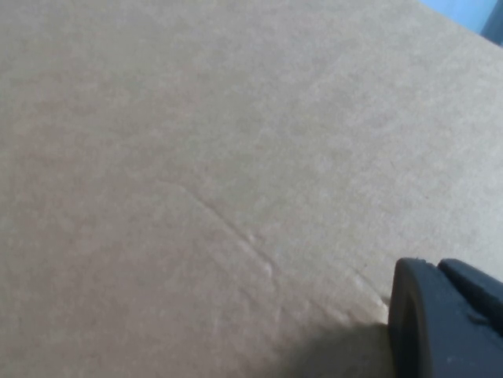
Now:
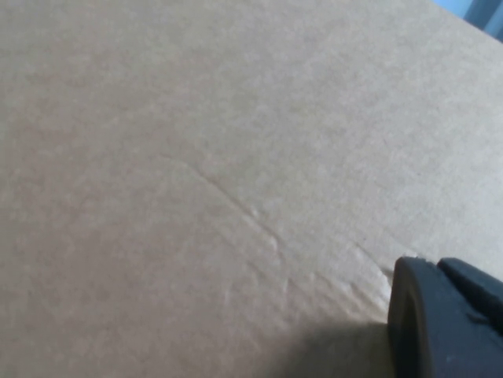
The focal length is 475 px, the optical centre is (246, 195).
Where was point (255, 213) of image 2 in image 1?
[251, 237]
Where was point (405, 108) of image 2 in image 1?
[415, 129]
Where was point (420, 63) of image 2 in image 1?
[434, 82]
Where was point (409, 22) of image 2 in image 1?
[424, 41]
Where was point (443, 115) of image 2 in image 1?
[456, 136]
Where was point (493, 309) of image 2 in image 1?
on the gripper
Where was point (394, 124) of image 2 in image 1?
[402, 146]
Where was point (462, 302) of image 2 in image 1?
on the gripper
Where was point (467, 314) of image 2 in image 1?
on the gripper
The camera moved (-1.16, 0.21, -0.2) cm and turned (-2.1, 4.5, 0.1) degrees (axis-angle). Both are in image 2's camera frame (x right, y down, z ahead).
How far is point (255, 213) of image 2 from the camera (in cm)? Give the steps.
Same point in image 1: (251, 237)
Lens distortion: small
Without the rotation = (251, 237) rotated by (2.1, -4.5, -0.1) degrees = (214, 220)
Parallax in x = 214 - 255 = -41 px
Pixels from centre = 214 - 246 = -32 px
Depth = (focal length * move right - pixels from centre * move ahead) / parallax = (475 * (-1.16) - (-32) * (-0.2)) / (-41) = (-551 - 6.4) / (-41) = -557.4 / (-41) = 13.6 cm
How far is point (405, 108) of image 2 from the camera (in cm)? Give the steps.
Same point in image 1: (415, 129)
Lens distortion: small
Without the rotation = (415, 129) rotated by (2.1, -4.5, -0.1) degrees = (375, 113)
Parallax in x = 375 - 405 = -30 px
Pixels from centre = 375 - 246 = 129 px
Depth = (focal length * move right - pixels from centre * move ahead) / parallax = (475 * (-1.16) - 129 * (-0.2)) / (-30) = (-551 - (-25.8)) / (-30) = -525.2 / (-30) = 17.5 cm
